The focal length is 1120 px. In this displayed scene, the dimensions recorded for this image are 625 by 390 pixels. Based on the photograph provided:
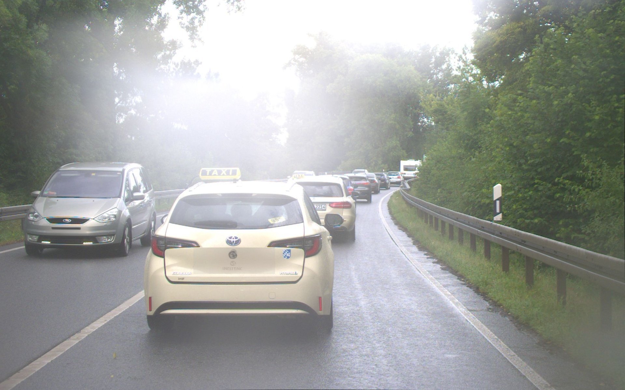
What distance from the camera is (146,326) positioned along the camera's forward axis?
396 inches

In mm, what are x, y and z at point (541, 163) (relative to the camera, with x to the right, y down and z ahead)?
(3854, -455, 18629)

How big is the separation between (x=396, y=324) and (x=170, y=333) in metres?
2.59

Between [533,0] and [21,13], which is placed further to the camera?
[21,13]

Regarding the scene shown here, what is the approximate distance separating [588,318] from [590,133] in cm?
630

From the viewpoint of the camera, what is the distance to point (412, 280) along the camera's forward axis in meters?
15.9

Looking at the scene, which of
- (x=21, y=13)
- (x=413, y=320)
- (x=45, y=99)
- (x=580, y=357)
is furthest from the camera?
(x=45, y=99)

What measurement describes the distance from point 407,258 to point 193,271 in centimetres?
1087

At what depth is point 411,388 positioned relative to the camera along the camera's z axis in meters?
8.00

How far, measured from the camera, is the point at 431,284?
15846mm

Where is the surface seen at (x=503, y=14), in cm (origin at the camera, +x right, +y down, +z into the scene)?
(476, -432, 2749)

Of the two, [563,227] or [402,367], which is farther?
[563,227]

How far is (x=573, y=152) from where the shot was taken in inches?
717

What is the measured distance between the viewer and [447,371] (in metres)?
8.78

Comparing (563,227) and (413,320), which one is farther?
(563,227)

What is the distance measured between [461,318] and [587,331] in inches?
65.0

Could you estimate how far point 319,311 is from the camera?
960 centimetres

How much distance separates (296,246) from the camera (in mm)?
9531

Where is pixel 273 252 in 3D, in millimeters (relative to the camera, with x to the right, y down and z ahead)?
(-317, 522, 9506)

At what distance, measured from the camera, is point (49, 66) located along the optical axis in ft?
106

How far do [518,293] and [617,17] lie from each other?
7.56m

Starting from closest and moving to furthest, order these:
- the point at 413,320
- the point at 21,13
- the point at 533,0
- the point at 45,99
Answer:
the point at 413,320
the point at 533,0
the point at 21,13
the point at 45,99

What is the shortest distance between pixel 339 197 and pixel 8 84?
16035 millimetres
